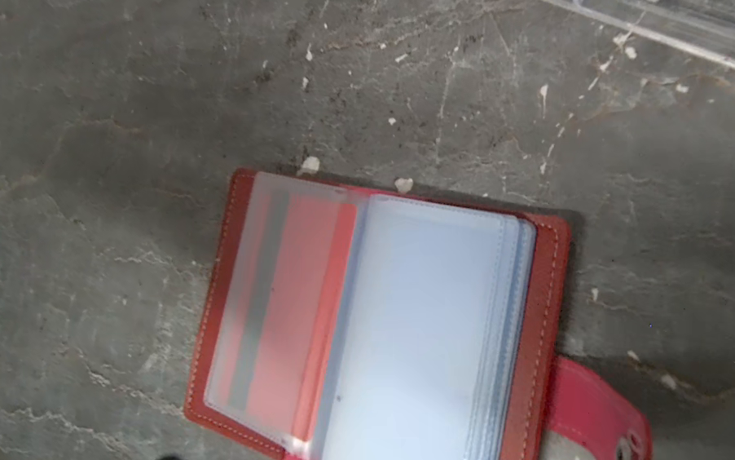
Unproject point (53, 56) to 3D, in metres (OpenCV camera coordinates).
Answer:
(-0.205, -0.112, 0.403)

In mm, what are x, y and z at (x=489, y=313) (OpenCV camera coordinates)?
(41, 25, 180)

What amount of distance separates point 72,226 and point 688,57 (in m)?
0.336

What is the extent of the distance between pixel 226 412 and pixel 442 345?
0.349ft

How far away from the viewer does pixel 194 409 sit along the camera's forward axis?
0.859 ft

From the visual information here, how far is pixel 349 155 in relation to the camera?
238 mm

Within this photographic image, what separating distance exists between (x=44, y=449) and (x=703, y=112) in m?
0.355

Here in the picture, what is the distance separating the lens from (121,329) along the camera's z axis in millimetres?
312

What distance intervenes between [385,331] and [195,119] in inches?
6.41

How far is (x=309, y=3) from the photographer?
10.44 inches

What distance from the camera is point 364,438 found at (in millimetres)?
206

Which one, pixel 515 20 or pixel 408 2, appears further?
pixel 408 2

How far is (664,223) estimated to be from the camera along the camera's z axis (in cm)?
15.9

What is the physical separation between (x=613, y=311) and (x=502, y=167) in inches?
2.40

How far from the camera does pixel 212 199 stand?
0.286 meters

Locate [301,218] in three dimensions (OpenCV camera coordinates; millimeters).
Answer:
(-25, -6, 236)

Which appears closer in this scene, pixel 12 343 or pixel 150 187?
pixel 150 187

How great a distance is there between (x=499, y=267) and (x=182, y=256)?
0.572 ft

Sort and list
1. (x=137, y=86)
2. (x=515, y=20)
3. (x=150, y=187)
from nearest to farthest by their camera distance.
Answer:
(x=515, y=20) < (x=150, y=187) < (x=137, y=86)

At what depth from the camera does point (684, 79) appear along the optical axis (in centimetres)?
15.9

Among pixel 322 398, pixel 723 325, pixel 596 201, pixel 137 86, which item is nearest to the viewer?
pixel 723 325

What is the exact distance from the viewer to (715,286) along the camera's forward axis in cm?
14.9

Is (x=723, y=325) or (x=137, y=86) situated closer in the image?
(x=723, y=325)
